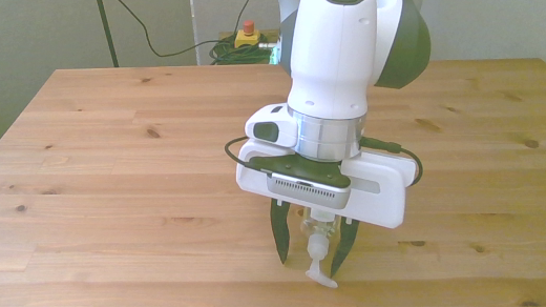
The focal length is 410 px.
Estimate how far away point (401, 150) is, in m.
0.436
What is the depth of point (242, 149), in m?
0.494
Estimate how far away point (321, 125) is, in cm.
42.3
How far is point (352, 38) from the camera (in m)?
0.395
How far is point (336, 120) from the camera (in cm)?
42.0
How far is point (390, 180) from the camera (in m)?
0.436
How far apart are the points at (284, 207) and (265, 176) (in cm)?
4.8
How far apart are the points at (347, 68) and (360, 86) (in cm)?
3.0
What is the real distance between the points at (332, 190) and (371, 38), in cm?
17.7
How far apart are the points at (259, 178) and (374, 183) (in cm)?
13.3
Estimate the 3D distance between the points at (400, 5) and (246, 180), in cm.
28.7
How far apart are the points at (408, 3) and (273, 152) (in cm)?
25.0
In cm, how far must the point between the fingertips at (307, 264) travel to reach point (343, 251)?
6.3
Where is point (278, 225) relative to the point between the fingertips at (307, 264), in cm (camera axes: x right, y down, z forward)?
-3.8, -5.4, -1.3
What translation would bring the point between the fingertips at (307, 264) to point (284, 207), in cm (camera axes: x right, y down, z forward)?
-3.2, -7.9, -2.3
